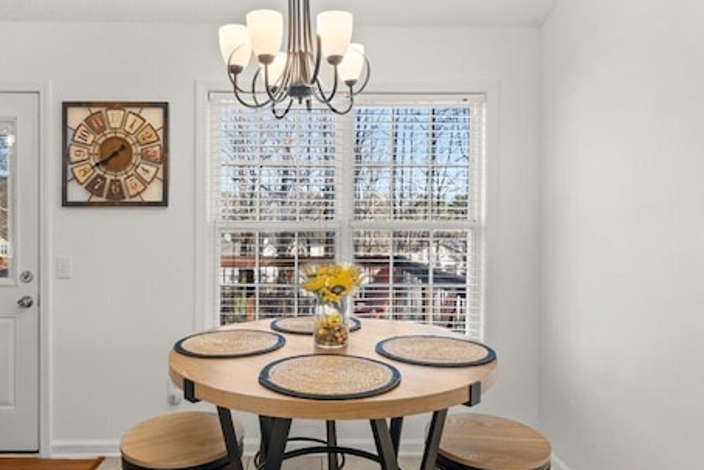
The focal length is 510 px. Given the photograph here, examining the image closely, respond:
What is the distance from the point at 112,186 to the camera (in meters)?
2.78

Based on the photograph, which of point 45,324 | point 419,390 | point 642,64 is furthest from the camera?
point 45,324

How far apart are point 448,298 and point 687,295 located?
53.2 inches

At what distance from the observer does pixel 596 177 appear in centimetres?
247

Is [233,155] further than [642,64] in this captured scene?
Yes

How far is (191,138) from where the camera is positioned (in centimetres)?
285

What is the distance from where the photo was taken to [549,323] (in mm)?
2945

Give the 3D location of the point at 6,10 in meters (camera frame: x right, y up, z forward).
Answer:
(-1.87, 1.22, 2.62)

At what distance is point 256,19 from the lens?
1.64 m

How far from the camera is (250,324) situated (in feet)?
7.45

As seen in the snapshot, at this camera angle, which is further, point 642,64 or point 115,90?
point 115,90

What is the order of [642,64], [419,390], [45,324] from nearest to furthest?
[419,390] < [642,64] < [45,324]

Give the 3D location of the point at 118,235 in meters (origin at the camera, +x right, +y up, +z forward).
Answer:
(-1.33, 0.00, 2.80)

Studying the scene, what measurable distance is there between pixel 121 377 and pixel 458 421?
1.91 metres

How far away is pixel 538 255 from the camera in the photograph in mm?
3064

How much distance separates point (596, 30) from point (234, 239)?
2.09 metres

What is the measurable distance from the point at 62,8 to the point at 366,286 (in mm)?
2274

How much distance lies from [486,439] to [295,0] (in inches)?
66.4

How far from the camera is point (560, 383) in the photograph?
2809mm

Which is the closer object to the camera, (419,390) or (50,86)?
(419,390)

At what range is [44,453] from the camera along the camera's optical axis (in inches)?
108

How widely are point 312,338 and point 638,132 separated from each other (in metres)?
1.53

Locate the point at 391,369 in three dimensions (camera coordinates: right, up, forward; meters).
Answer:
(0.12, -0.43, 1.65)
